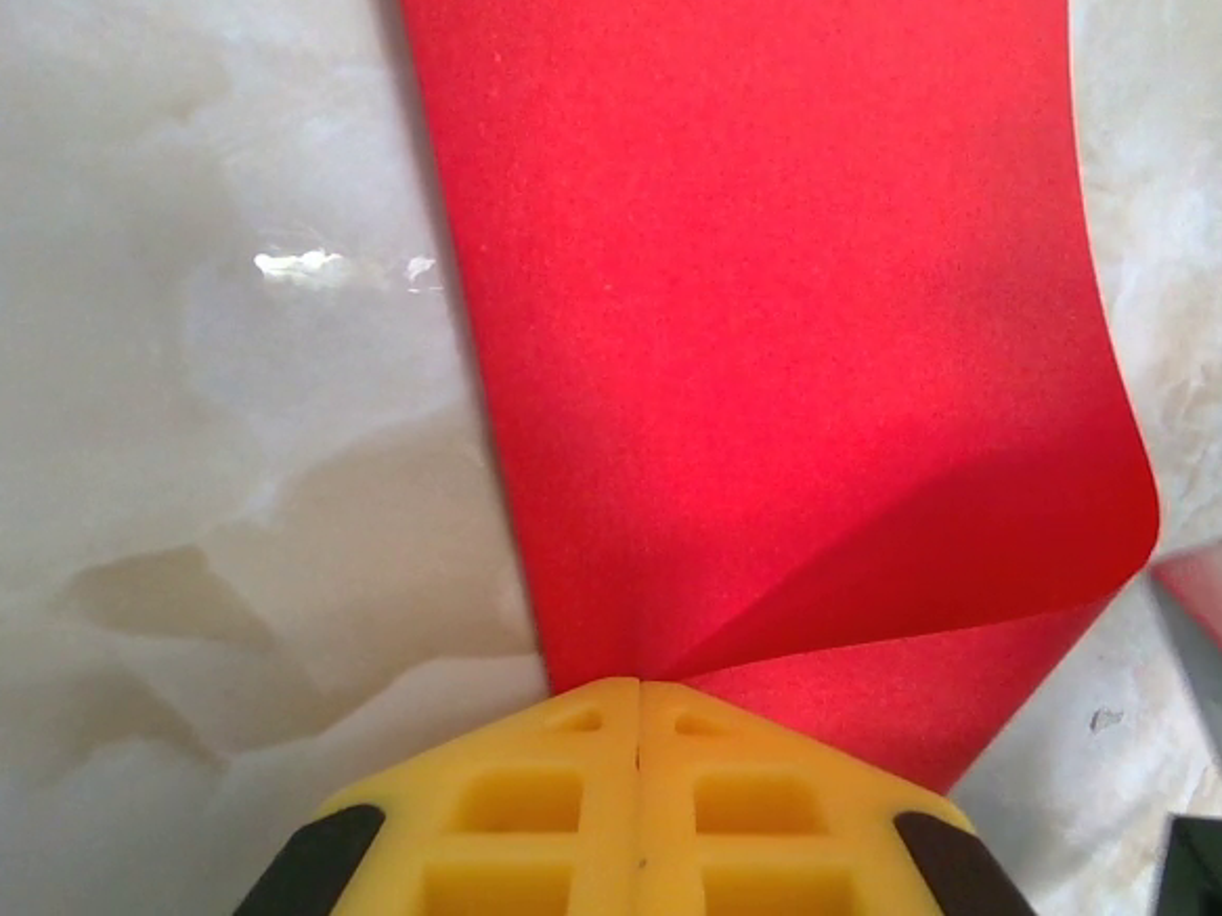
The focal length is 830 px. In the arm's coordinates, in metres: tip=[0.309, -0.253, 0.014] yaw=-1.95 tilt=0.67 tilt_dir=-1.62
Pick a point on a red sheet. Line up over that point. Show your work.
Red sheet: at (757, 151)
Spot straight below the gripper: (628, 710)
Gap right in the picture ≈ 0.016 m
Gap up in the picture ≈ 0.062 m
Picture right, in the arm's axes = (cos(yaw), sin(yaw)) = (cos(-1.95), sin(-1.95)) = (-0.370, -0.929)
Picture up, in the arm's axes = (-sin(yaw), cos(yaw)) = (0.929, -0.370)
Move = gap right × picture right + gap up × picture up = 0.016 × (-0.370, -0.929) + 0.062 × (0.929, -0.370) = (0.052, -0.038) m
New position = tip + move = (0.309, -0.253) + (0.052, -0.038) = (0.361, -0.291) m
Length of the move = √(0.052² + (-0.038)²) = 0.064 m
Already lined up (within 0.02 m)? 0.064 ≥ 0.02, so no
